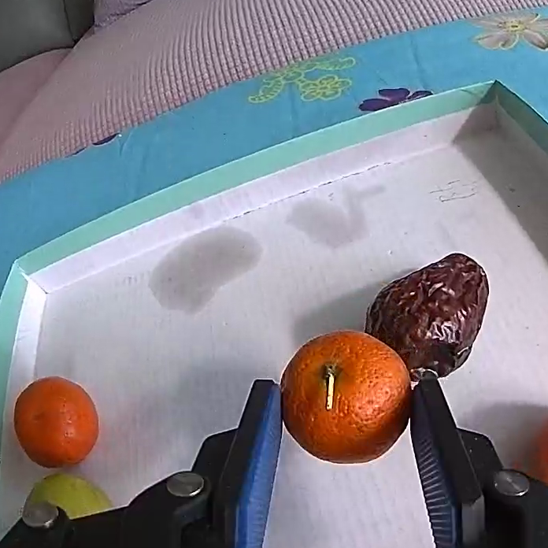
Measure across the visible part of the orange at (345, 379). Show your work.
Real size ≈ 3.4 cm
Opposite edges: (345, 331), (345, 462)
Apparent size = 462 - 331 = 131 px
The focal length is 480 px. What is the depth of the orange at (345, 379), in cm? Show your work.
Distance from the camera = focal length * real size / apparent size = 480 * 3.4 / 131 = 12.5 cm
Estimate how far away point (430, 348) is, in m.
0.15
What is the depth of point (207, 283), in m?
0.23
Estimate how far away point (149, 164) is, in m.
0.31
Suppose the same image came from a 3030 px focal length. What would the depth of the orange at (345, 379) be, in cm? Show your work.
Distance from the camera = focal length * real size / apparent size = 3030 * 3.4 / 131 = 78.6 cm
